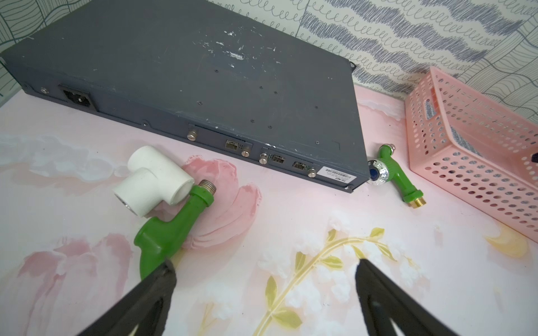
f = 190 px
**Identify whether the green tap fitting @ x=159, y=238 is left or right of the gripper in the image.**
Left, judging by the image.

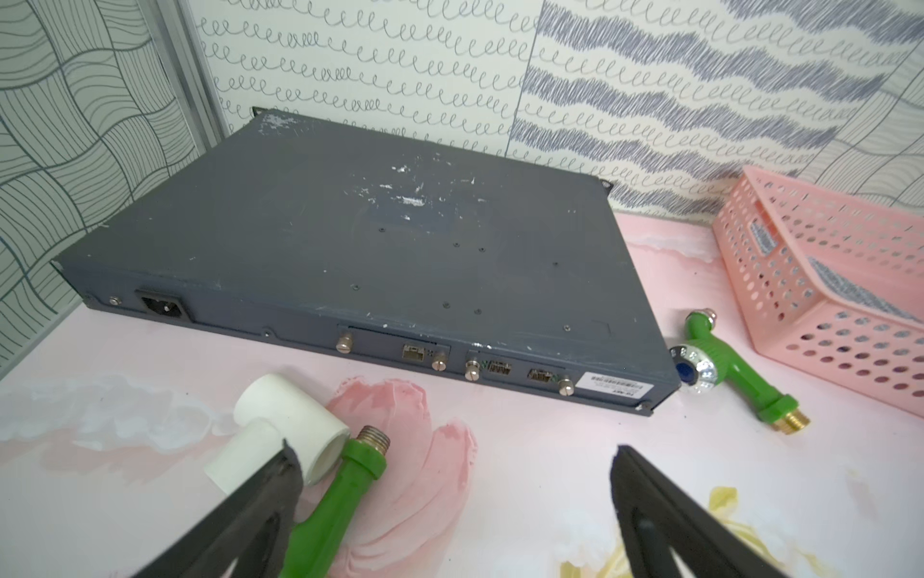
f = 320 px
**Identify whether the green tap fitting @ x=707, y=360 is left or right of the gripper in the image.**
Right, judging by the image.

